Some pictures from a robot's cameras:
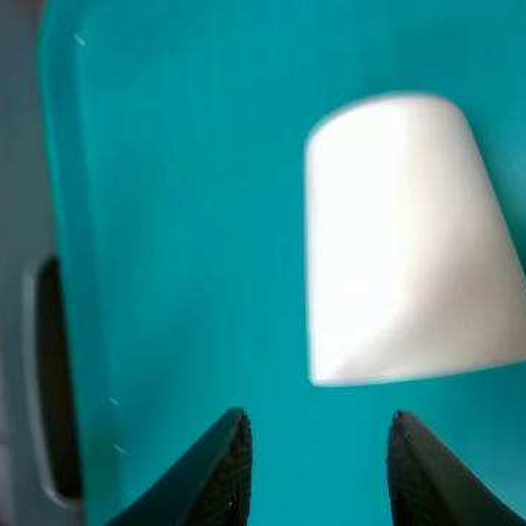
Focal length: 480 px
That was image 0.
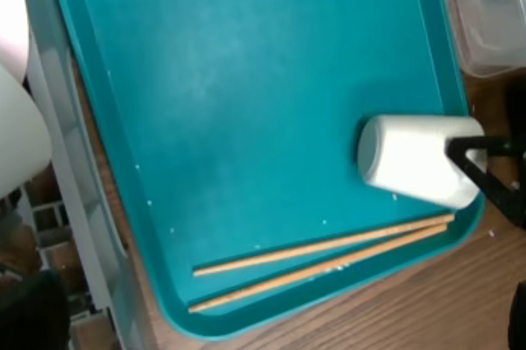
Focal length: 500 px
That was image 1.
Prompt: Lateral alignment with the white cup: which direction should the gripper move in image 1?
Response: Right

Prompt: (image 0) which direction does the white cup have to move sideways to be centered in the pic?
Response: Left

